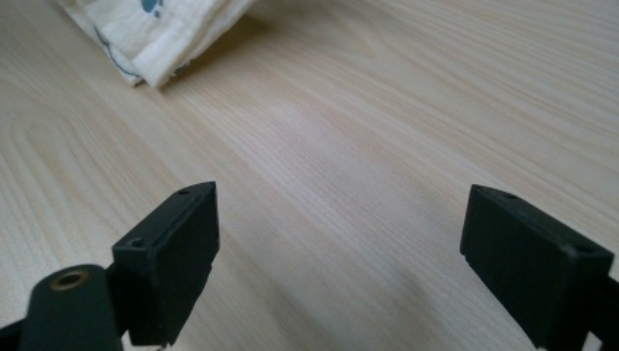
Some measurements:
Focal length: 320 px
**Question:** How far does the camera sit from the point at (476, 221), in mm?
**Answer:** 87 mm

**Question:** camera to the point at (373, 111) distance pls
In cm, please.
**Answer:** 16.8 cm

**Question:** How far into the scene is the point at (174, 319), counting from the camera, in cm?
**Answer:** 7.0 cm

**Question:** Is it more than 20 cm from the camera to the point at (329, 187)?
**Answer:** no

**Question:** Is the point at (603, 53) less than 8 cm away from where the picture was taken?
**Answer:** no

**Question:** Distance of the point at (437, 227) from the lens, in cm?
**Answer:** 13.4 cm

